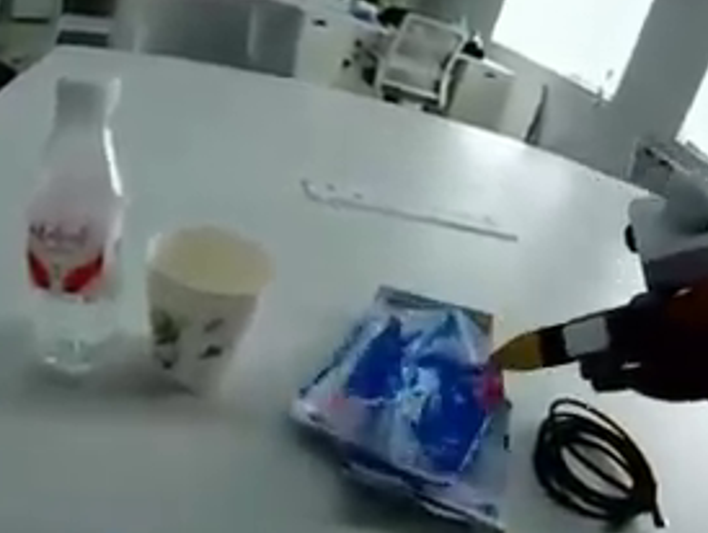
closer to viewer the white paper cup @ (202, 304) vs the long white strip @ (409, 210): the white paper cup
the surface at (616, 397) distance from viewpoint: 46 cm
the surface at (507, 73) z distance from camera: 345 cm
foreground pick, the surface at (174, 172) vs the surface at (177, 474): the surface at (177, 474)
distance from camera to the surface at (262, 216): 54 cm
nearer the camera, the surface at (370, 425) or the surface at (308, 200): the surface at (370, 425)
direct distance the surface at (370, 425)–the long white strip @ (409, 210): 39 cm
